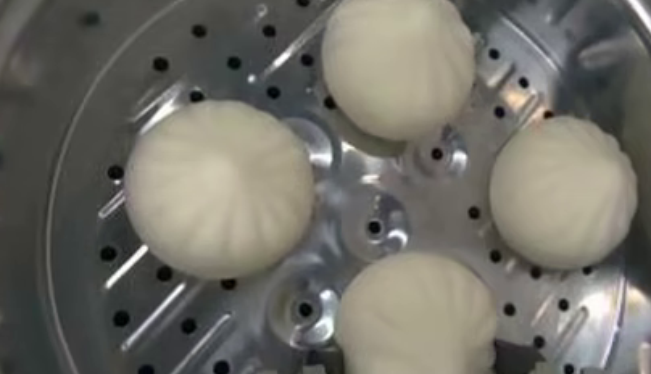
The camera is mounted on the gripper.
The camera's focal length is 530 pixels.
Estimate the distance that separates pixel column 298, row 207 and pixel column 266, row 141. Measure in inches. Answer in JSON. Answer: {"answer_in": 1.1}
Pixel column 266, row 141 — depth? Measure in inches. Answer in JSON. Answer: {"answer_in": 8.5}
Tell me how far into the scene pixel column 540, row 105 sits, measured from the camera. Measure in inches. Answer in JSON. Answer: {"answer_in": 10.7}
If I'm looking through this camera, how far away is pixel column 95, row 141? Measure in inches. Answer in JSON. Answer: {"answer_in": 9.8}
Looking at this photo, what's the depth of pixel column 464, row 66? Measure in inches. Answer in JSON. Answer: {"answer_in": 9.4}
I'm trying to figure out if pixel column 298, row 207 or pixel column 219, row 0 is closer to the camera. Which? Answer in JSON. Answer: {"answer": "pixel column 298, row 207"}
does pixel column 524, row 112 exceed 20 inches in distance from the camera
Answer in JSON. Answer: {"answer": false}
